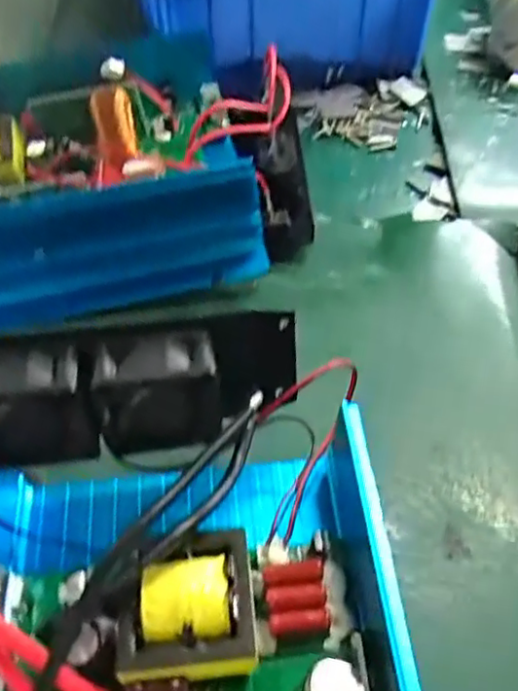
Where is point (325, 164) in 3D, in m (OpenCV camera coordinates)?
(0.044, -0.114, 0.420)

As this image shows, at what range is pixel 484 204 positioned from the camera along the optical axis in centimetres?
40.0

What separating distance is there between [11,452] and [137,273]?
0.147 m

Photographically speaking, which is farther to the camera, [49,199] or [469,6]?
[469,6]

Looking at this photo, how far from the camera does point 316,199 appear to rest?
1.282ft

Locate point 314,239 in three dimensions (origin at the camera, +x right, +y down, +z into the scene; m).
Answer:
(0.032, -0.059, 0.366)

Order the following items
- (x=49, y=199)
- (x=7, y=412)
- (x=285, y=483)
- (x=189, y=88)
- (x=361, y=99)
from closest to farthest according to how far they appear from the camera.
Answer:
(x=7, y=412) → (x=285, y=483) → (x=49, y=199) → (x=189, y=88) → (x=361, y=99)

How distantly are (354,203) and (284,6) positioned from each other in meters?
0.129

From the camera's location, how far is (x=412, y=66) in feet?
1.562

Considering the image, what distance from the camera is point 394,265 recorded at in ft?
1.201

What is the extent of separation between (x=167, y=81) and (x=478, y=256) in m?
0.214

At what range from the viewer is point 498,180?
0.411 metres

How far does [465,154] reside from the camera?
0.417 m

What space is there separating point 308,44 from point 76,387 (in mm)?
340

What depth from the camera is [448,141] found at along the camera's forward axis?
0.417 m

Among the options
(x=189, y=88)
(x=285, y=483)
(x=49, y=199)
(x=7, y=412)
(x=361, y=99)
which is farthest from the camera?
(x=361, y=99)

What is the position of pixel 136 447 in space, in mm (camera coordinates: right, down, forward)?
(-43, 37, 229)

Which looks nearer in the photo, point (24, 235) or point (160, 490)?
point (160, 490)

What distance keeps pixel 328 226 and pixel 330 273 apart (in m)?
0.040

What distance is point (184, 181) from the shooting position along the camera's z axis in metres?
0.316

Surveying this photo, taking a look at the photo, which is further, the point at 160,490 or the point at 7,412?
the point at 160,490

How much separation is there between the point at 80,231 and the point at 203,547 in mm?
180

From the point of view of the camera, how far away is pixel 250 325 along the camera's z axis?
0.223m
